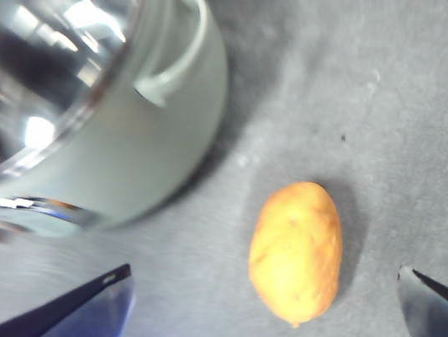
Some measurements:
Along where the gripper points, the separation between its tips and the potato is 93 mm.
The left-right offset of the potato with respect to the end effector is 18 mm to the right.
